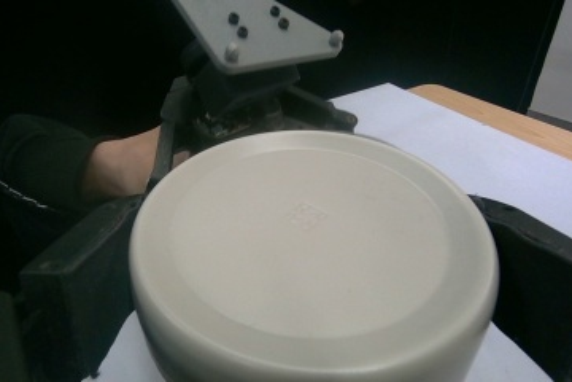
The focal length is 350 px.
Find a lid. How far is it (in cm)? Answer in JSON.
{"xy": [315, 239], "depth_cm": 7.2}
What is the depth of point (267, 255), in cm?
6.9
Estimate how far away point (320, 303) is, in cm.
6.0
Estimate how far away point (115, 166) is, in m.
0.244
